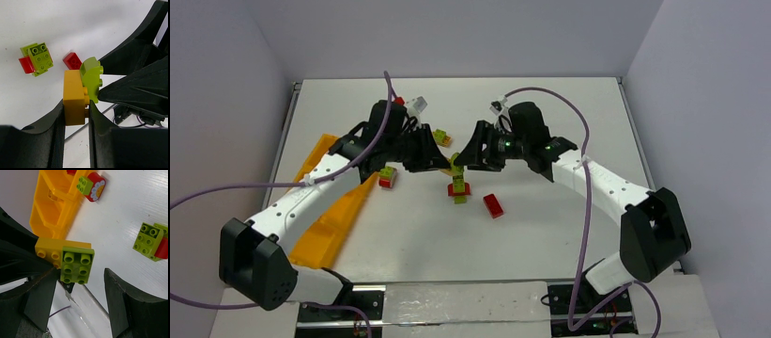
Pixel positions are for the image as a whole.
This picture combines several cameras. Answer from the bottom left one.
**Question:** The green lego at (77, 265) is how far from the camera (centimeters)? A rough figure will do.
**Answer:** 14cm

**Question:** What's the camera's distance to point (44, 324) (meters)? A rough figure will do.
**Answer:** 0.11m

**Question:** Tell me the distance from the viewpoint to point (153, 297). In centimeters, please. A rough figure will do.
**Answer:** 7cm

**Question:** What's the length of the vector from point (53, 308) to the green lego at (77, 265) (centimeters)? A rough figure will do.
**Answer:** 67cm

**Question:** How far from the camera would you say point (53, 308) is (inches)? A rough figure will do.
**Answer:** 29in

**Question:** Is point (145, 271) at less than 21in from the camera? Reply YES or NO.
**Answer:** YES

